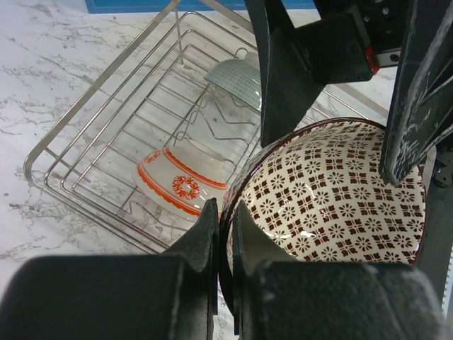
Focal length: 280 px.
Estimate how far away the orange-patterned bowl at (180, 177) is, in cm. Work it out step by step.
Physical size ≈ 7.8 cm
Opposite edges: (165, 209), (202, 144)
Size in the image = √((202 − 165)² + (209 − 144)²) = 75 px
Depth = focal length × physical size ÷ size in the image = 280 × 7.8 ÷ 75 = 29.1 cm
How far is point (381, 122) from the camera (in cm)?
51.2
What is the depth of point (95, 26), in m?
0.436
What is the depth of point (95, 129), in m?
0.390
